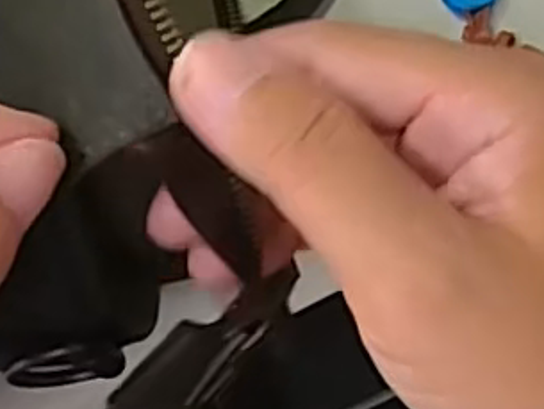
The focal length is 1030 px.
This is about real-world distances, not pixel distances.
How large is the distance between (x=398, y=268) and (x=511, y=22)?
0.576 feet

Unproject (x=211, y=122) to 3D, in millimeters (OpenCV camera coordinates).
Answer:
(-12, -16, 199)

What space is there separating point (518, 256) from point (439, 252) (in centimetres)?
1.5

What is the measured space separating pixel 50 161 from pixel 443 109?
77 mm

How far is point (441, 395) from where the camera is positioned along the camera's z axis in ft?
0.619

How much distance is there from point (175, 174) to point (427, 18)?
143 mm

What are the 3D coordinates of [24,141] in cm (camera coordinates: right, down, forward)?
(-4.7, -1.2, 20.0)

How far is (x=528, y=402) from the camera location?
18.6 cm

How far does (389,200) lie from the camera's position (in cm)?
18.5

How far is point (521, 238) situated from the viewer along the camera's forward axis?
18.7 centimetres

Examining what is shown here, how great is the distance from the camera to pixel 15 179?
199 millimetres

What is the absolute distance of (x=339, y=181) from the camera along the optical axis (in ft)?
0.608

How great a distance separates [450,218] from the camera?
18.6 cm

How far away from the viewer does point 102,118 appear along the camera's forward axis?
0.207 m

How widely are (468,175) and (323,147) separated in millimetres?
32

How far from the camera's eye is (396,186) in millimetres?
187

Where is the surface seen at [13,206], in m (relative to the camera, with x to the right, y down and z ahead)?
(-0.048, 0.000, 0.199)
